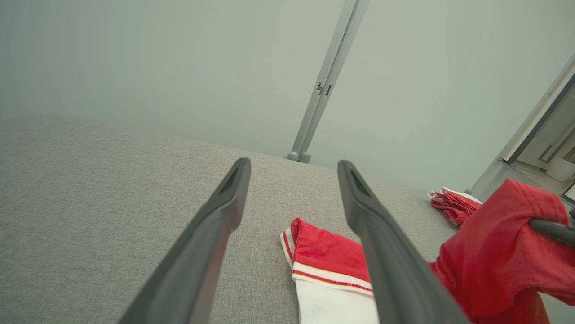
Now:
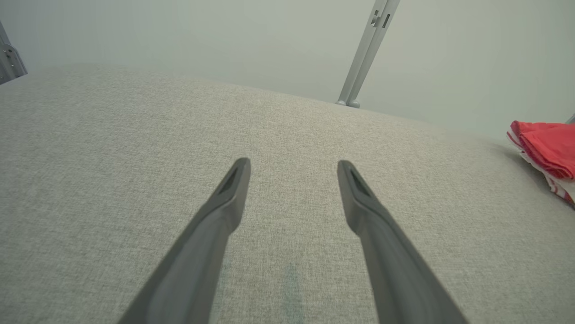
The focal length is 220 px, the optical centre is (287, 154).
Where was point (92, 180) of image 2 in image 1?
[53, 227]
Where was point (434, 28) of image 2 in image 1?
[366, 97]
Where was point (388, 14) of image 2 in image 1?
[330, 85]
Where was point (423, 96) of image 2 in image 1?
[363, 149]
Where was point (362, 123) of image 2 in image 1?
[298, 177]
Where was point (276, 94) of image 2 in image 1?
[228, 150]
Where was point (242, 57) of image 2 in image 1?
[205, 112]
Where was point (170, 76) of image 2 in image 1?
[133, 132]
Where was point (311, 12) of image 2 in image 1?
[266, 80]
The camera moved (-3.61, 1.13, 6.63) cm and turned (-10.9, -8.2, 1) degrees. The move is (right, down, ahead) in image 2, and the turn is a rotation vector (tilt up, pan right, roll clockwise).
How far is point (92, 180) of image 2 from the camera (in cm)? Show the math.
Match in image 1: (53, 227)
Lens distortion: too large to triangulate
Depth by eye ≈ 16.6 cm
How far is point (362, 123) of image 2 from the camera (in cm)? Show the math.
Match in image 1: (298, 177)
Lens distortion: small
With the camera's turn undone = (298, 177) rotated by (10.9, 8.2, -1) degrees = (330, 135)
Shift in x = 330 - 362 = -32 px
Pixels from centre = 330 - 287 = 43 px
Depth = (focal length × move right - pixels from centre × move ahead) / shift = (220 × (-3.61) - 43 × 6.63) / (-32) = (-794.2 - 285.09) / (-32) = -1079.29 / (-32) = 33.7 cm
